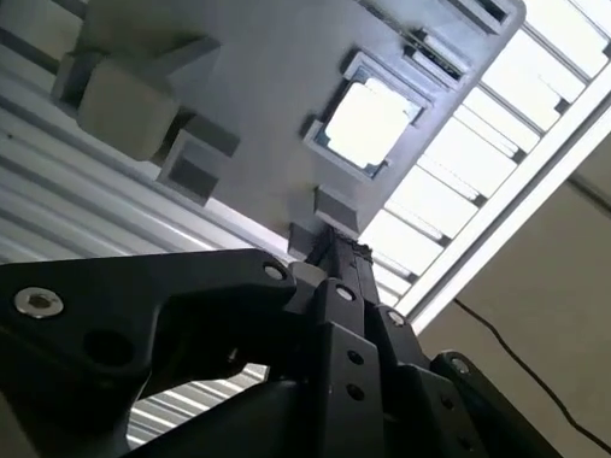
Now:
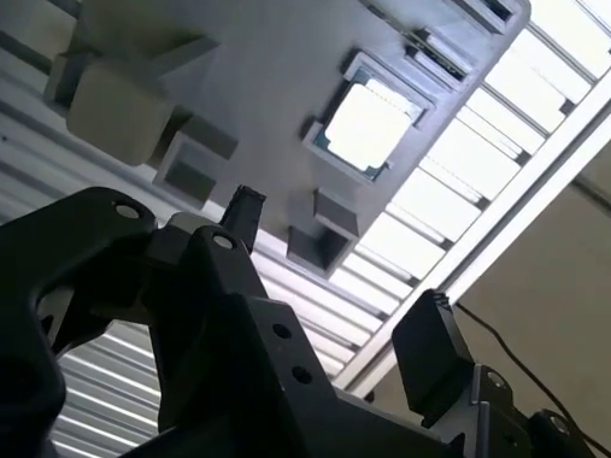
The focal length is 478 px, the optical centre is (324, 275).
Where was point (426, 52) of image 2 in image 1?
[423, 52]
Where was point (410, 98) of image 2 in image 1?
[408, 97]
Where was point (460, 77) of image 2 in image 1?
[457, 77]
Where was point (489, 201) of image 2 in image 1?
[486, 199]
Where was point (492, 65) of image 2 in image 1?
[488, 65]
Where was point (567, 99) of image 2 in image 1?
[561, 98]
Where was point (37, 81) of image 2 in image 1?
[44, 80]
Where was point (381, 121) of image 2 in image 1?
[380, 119]
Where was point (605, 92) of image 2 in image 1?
[599, 91]
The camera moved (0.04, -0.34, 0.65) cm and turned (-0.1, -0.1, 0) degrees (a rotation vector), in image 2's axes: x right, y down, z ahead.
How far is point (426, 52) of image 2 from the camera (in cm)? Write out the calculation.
In image 1: (423, 52)
Lens distortion: small
Without the rotation = (423, 52) rotated by (0.1, 0.1, 0) degrees = (424, 51)
Parallax in x = 424 - 426 = -2 px, too small to triangulate
Depth: about 25.9 cm
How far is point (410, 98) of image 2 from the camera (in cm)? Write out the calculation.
In image 1: (408, 97)
Lens distortion: small
Without the rotation = (408, 97) rotated by (0.1, 0.1, 0) degrees = (409, 96)
Parallax in y = 96 - 98 = -2 px, too small to triangulate
Depth: about 28.6 cm
